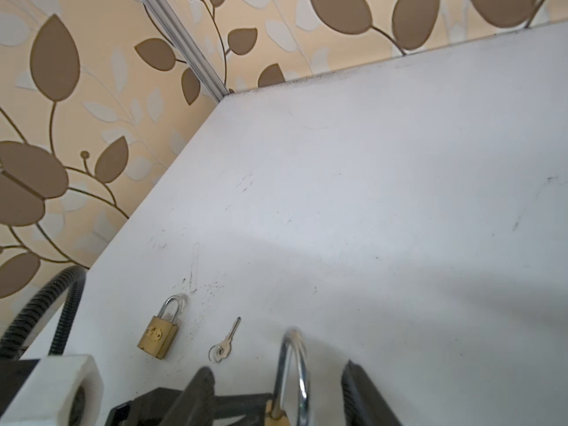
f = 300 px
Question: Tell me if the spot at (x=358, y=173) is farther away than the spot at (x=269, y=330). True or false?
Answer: true

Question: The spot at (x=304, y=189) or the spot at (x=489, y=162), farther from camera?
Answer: the spot at (x=304, y=189)

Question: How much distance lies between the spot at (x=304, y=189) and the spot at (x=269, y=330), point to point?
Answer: around 182 mm

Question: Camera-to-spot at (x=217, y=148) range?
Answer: around 628 mm

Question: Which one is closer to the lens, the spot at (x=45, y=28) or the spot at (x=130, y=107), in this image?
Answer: the spot at (x=45, y=28)

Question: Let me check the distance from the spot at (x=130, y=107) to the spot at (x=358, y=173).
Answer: around 591 mm

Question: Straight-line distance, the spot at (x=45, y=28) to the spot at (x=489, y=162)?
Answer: around 775 mm

